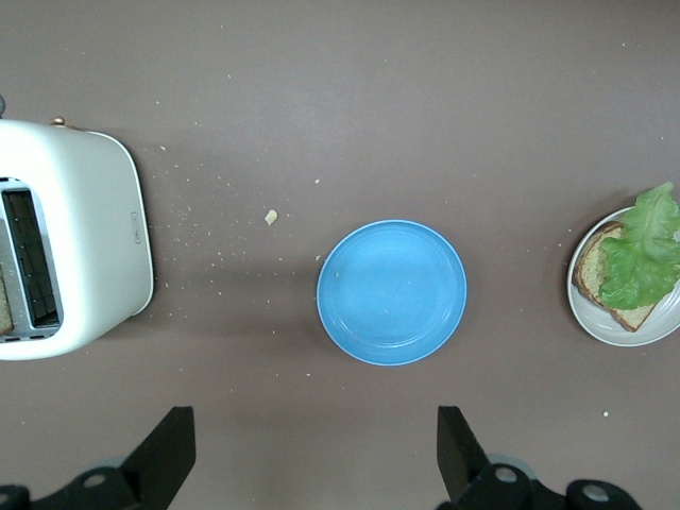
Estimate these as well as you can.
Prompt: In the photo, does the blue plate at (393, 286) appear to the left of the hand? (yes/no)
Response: no

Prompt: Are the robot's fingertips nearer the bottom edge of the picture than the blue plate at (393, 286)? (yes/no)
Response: yes

